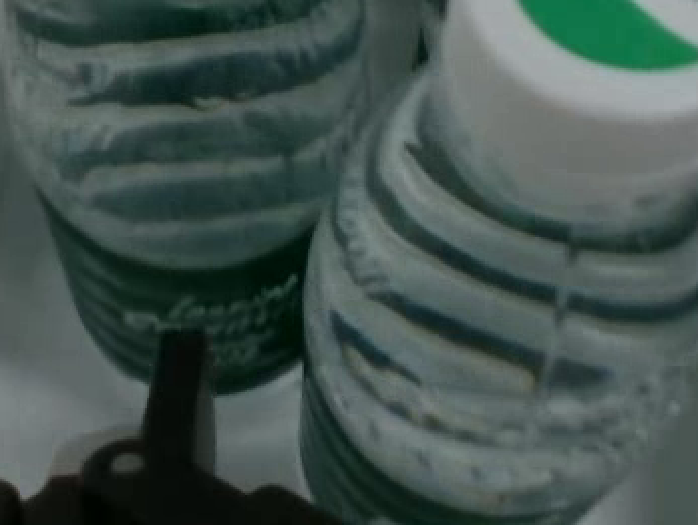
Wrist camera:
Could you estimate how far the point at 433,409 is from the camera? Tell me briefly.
Maybe 16.0 cm.
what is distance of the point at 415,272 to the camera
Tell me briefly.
Around 14.7 cm.
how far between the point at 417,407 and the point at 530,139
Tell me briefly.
The distance is about 5.2 cm.
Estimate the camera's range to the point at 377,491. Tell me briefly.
About 19.3 cm from the camera.
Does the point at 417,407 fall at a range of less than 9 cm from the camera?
no
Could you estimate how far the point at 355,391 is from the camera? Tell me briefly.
It's 17.1 cm away.
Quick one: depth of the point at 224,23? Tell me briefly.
Approximately 16.2 cm.
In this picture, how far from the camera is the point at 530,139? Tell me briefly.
It's 12.1 cm away.
